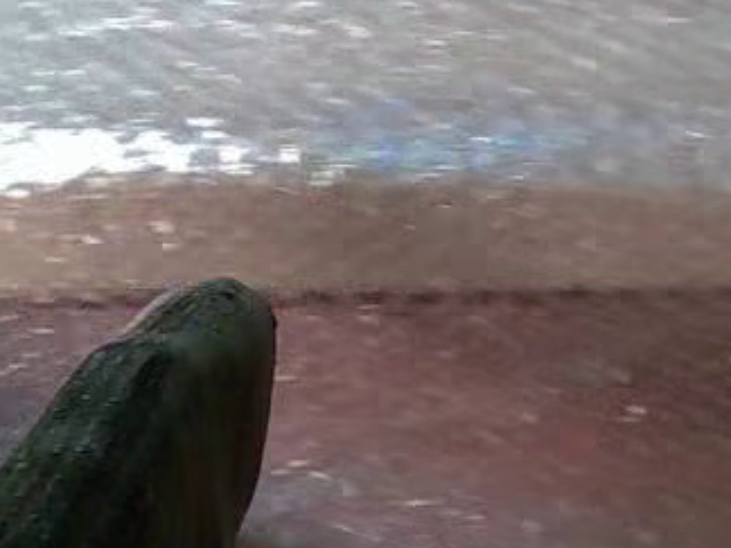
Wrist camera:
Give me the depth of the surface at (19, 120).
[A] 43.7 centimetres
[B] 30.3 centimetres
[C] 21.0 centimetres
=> [B]
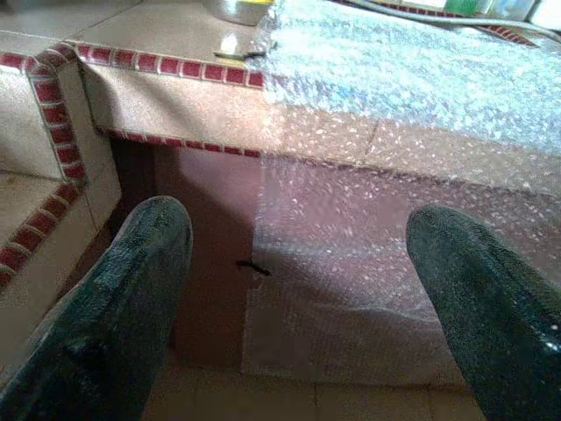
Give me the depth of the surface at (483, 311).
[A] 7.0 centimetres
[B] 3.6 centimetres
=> [A]
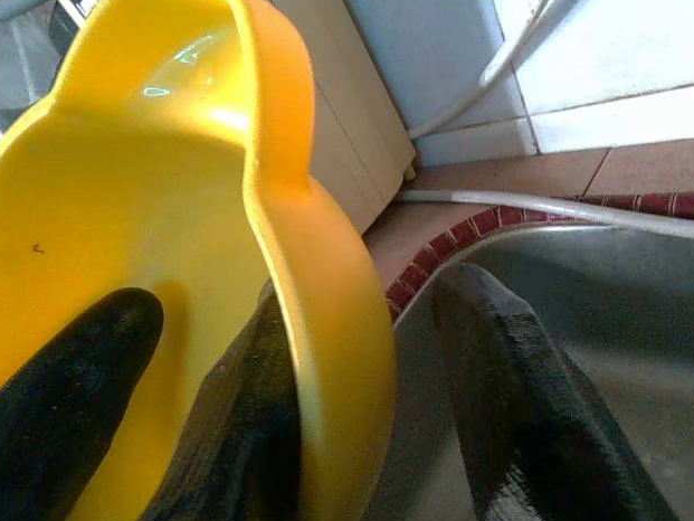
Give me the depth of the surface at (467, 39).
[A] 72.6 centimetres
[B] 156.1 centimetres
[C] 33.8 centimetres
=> [C]
